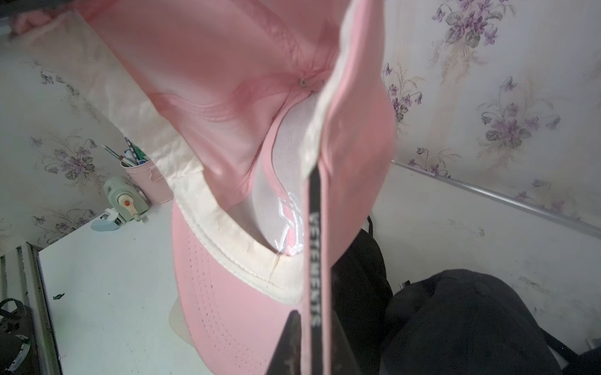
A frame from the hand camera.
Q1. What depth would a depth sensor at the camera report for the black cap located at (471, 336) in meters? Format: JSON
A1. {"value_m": 0.249}

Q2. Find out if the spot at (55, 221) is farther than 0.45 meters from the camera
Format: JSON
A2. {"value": true}

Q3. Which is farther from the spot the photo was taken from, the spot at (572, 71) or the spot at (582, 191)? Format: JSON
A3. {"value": "spot at (582, 191)"}

